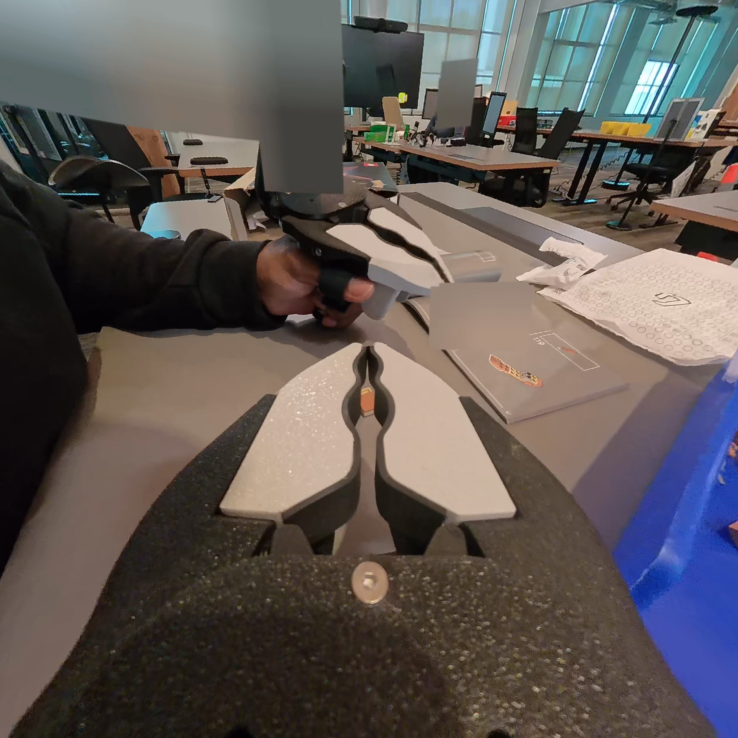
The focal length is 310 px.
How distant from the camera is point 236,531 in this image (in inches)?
2.37

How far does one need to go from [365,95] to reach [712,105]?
5.044 meters

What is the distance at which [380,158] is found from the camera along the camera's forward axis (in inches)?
135.85

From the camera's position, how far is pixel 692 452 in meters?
0.112

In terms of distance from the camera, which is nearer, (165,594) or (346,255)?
(165,594)

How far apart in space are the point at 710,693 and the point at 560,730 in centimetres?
16.7

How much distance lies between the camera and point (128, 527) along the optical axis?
170 millimetres

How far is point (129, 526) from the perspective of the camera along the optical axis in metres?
0.170

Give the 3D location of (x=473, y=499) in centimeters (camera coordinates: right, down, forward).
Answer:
(2.3, 2.8, 6.7)

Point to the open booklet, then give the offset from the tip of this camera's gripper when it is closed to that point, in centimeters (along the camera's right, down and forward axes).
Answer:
[539,379], offset (14.5, 1.9, 12.0)

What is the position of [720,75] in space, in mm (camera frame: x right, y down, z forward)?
(4967, -4153, 4376)

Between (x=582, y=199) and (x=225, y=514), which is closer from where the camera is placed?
(x=225, y=514)

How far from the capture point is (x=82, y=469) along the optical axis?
0.645 ft

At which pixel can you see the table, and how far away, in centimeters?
(200, 379), 26.0 centimeters

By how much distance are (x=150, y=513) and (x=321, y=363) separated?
0.209 feet

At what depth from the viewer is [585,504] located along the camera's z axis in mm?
183

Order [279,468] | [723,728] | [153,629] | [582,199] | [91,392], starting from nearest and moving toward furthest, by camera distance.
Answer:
[153,629]
[279,468]
[723,728]
[91,392]
[582,199]

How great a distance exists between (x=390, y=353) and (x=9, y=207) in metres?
0.280

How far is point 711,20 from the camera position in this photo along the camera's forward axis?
4.462 m
